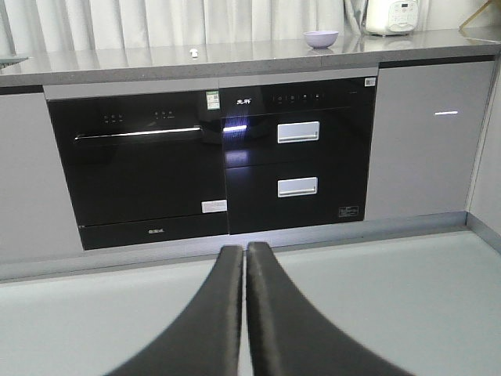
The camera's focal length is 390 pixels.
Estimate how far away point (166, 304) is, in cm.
143.1
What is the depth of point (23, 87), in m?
1.289
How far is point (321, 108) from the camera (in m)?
1.461
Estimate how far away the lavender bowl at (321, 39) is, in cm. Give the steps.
Actual size ≈ 11.2 cm
Edge pixels: (306, 40), (336, 39)
Apparent size = √((336 − 306)² + (40 − 39)²) = 30 px
Depth = focal length × actual size / apparent size = 390 × 11.2 / 30 = 145.6 cm
